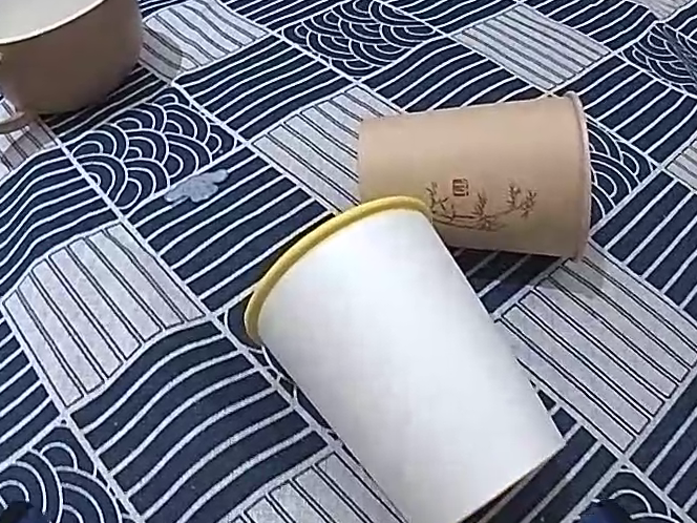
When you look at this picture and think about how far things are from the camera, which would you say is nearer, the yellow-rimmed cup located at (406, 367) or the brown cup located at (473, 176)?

the yellow-rimmed cup

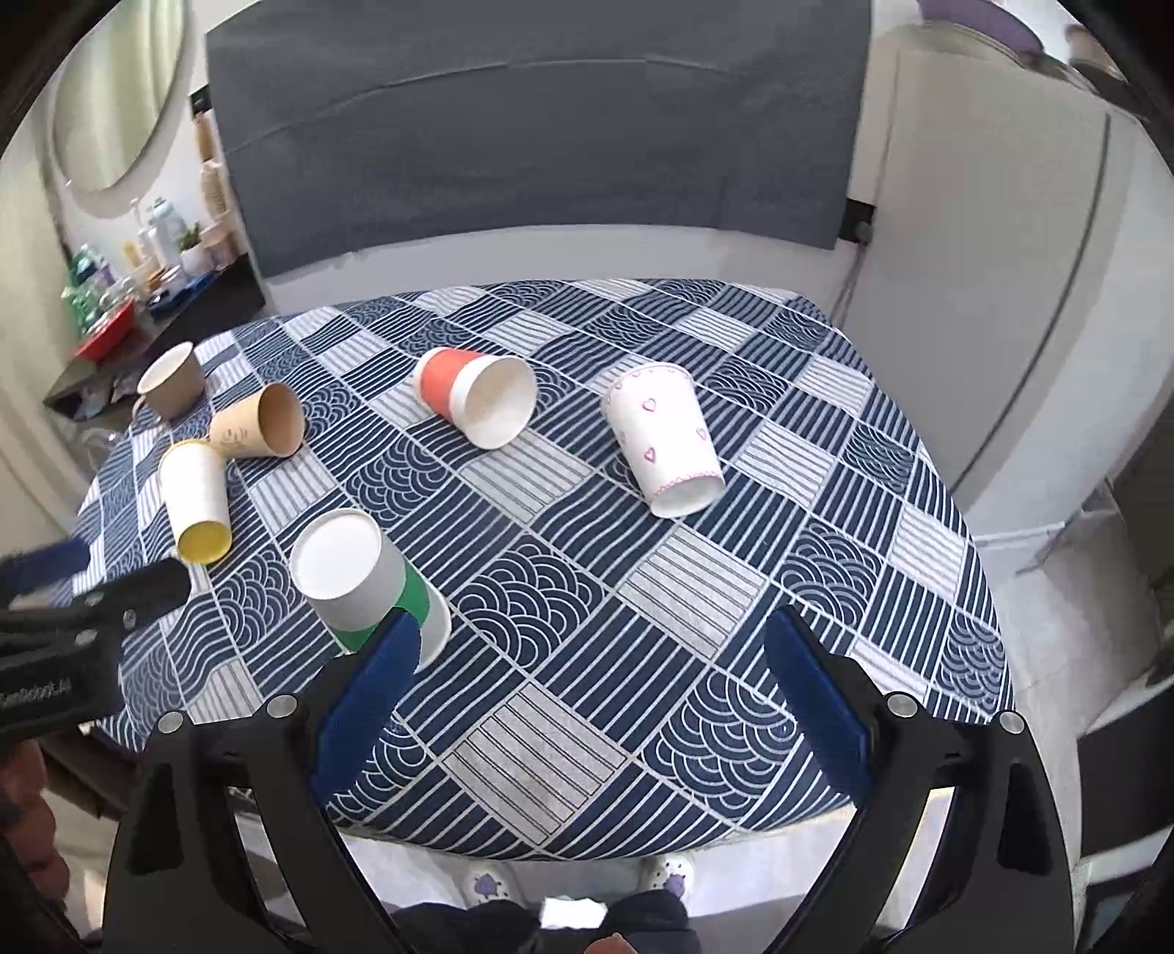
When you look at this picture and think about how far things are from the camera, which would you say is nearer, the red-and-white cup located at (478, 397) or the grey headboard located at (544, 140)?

the red-and-white cup

